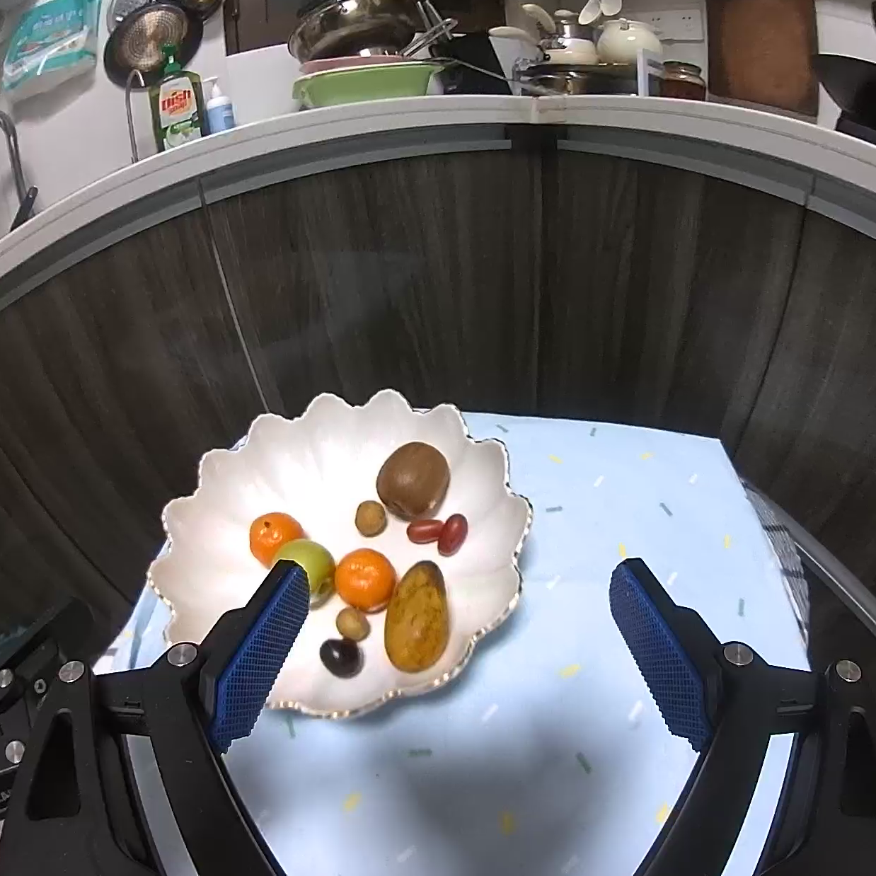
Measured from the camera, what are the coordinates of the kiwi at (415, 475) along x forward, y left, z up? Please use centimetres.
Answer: (33.8, 3.3, -2.4)
